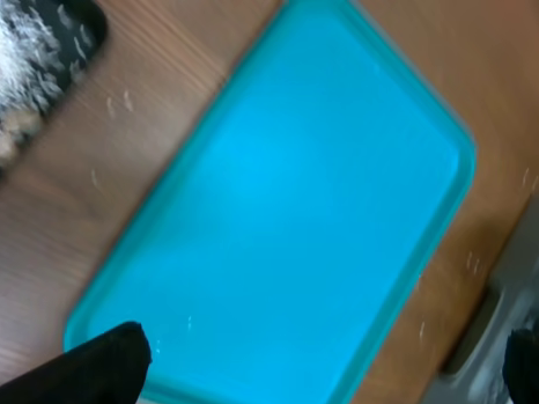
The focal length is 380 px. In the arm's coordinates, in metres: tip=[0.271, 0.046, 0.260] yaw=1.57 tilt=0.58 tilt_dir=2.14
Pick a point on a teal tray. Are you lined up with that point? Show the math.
Teal tray: at (271, 255)
Going straight down, the gripper lands at: (175, 204)
Error right in the image ≈ 0.088 m
Error up in the image ≈ -0.057 m
Image right, in the arm's axes = (cos(yaw), sin(yaw)) = (cos(1.57), sin(1.57)) = (0.001, 1.000)
Image up, in the arm's axes = (-sin(yaw), cos(yaw)) = (-1.000, 0.001)
Move = error right × image right + error up × image up = 0.088 × (0.001, 1.000) + (-0.057) × (-1.000, 0.001) = (0.057, 0.088) m
Target = tip + move = (0.271, 0.046) + (0.057, 0.088) = (0.328, 0.134) m
Distance to move = √(0.057² + 0.088²) = 0.105 m
Lined up (within 0.02 m)? 0.105 ≥ 0.02, so no
